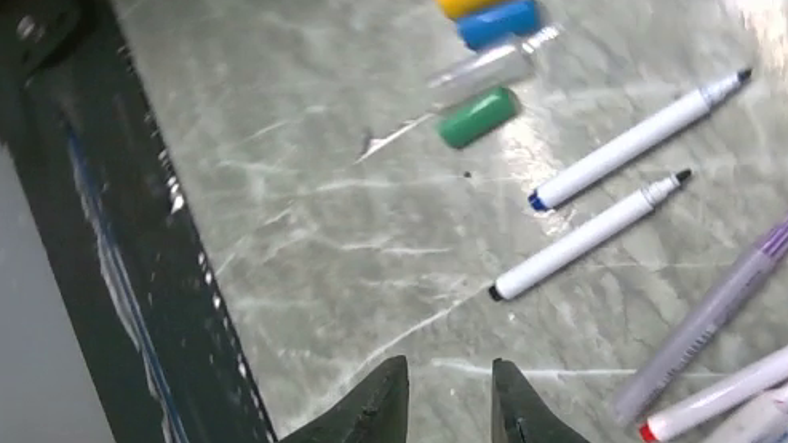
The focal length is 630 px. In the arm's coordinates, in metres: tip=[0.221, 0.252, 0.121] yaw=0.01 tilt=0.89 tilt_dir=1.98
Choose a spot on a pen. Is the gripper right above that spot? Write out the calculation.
Pen: pixel (697, 103)
Where the gripper would land: (577, 323)
Gap right in the picture ≈ 0.043 m
Gap up in the picture ≈ 0.080 m
Picture right, in the arm's axes = (cos(yaw), sin(yaw)) = (cos(0.01), sin(0.01)) = (1.000, 0.010)
Picture up, in the arm's axes = (-sin(yaw), cos(yaw)) = (-0.010, 1.000)
Move = gap right × picture right + gap up × picture up = 0.043 × (1.000, 0.010) + 0.080 × (-0.010, 1.000) = (0.042, 0.080) m
Goal = tip + move = (0.221, 0.252) + (0.042, 0.080) = (0.263, 0.332) m
Length of the move = √(0.042² + 0.080²) = 0.090 m
Lined up (within 0.02 m)? 0.090 ≥ 0.02, so no
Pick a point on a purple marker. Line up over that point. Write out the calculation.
Purple marker: pixel (756, 263)
Where the gripper would land: (577, 323)
Gap right in the picture ≈ 0.063 m
Gap up in the picture ≈ 0.024 m
Picture right, in the arm's axes = (cos(yaw), sin(yaw)) = (cos(0.01), sin(0.01)) = (1.000, 0.010)
Picture up, in the arm's axes = (-sin(yaw), cos(yaw)) = (-0.010, 1.000)
Move = gap right × picture right + gap up × picture up = 0.063 × (1.000, 0.010) + 0.024 × (-0.010, 1.000) = (0.063, 0.025) m
Goal = tip + move = (0.221, 0.252) + (0.063, 0.025) = (0.284, 0.277) m
Length of the move = √(0.063² + 0.025²) = 0.068 m
Already lined up (within 0.02 m)? 0.068 ≥ 0.02, so no
